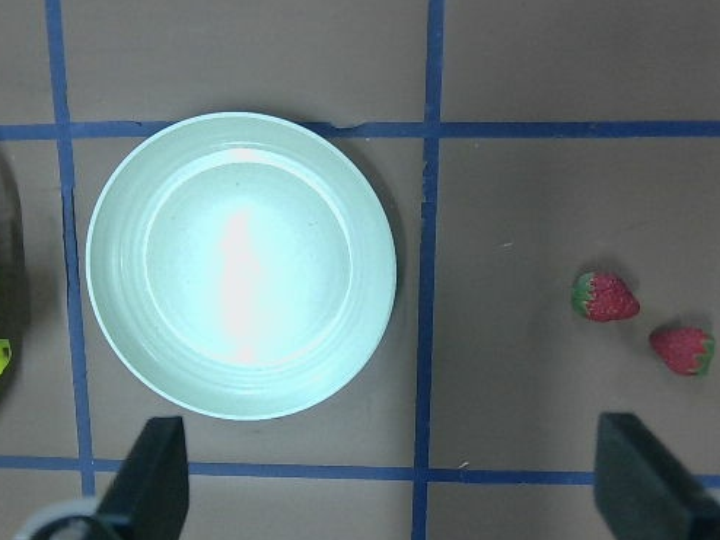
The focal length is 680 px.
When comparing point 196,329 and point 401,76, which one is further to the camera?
point 196,329

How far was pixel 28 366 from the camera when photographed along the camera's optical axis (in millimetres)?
467

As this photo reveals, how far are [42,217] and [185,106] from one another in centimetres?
12.2

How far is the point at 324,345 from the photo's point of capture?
0.447 metres

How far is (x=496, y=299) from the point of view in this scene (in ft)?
1.466

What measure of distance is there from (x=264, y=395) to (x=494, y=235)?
0.183 metres

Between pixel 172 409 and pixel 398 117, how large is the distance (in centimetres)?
25.0

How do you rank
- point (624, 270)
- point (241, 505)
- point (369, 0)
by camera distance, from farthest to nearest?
point (241, 505) > point (624, 270) > point (369, 0)

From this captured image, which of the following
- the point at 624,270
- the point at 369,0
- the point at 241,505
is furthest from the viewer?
the point at 241,505

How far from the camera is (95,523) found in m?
0.103

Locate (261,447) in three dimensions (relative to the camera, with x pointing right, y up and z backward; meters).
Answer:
(-0.068, -0.124, -0.473)

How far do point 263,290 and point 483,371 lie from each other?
0.156 meters

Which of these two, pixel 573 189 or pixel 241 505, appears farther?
pixel 241 505

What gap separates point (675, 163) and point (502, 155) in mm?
107

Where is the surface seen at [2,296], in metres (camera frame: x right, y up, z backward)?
(-0.243, -0.018, -0.457)

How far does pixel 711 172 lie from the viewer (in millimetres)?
427

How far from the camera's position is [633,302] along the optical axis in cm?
42.2

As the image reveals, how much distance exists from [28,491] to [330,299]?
0.265 meters

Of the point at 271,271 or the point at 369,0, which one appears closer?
the point at 369,0

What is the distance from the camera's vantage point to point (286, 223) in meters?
0.435

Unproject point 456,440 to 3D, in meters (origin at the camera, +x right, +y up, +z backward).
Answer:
(0.066, -0.116, -0.467)

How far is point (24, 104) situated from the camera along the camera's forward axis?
0.431m

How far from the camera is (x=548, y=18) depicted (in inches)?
16.20
